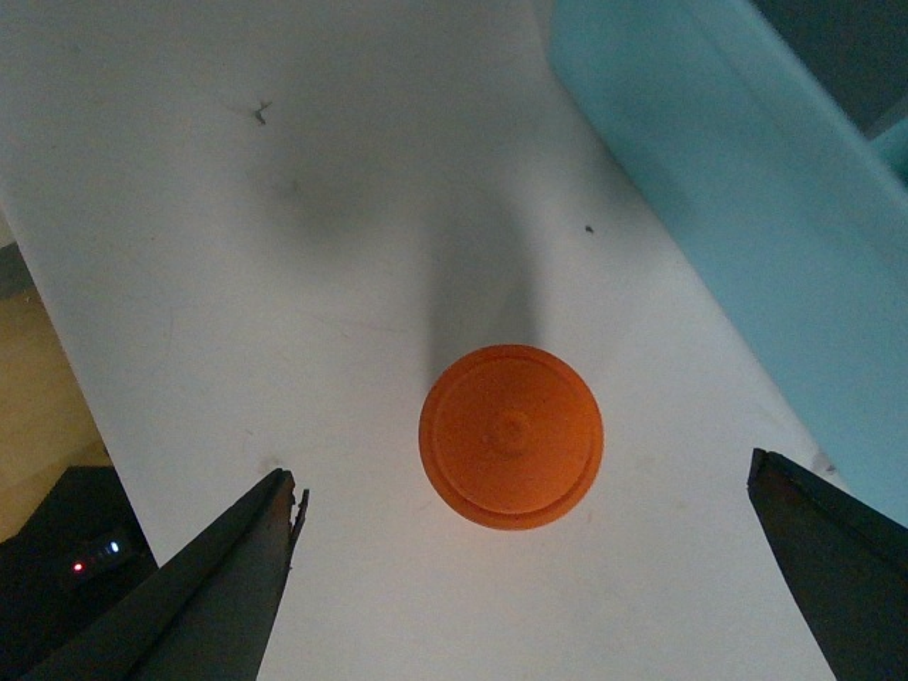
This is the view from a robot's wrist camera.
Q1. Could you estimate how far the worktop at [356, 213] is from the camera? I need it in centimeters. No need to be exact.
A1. 23 cm or so.

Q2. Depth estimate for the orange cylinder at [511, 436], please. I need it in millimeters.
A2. About 132 mm.

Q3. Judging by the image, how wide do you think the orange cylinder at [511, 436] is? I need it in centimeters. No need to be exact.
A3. 4 cm

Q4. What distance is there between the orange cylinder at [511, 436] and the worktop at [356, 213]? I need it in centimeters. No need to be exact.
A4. 14 cm

